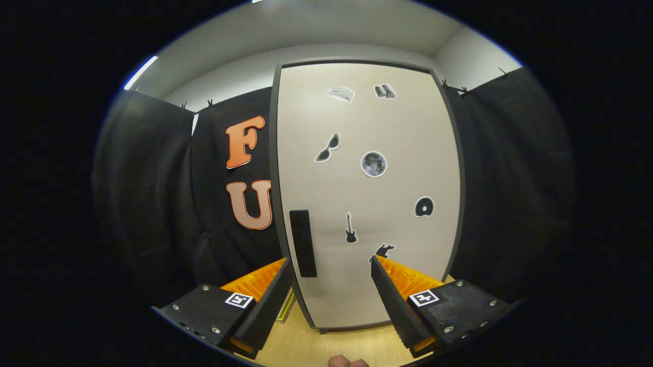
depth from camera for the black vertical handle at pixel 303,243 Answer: 24.7 cm, roughly.
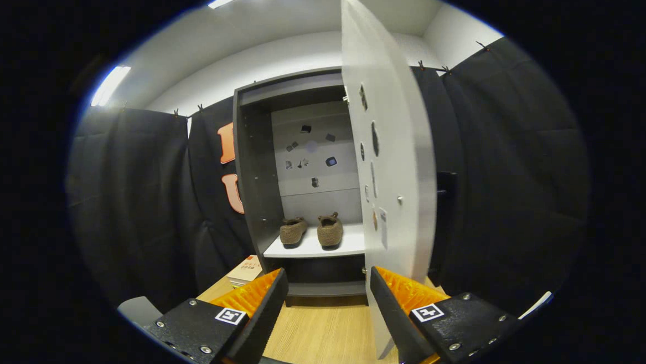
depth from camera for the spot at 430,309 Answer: 5.6 cm, roughly.
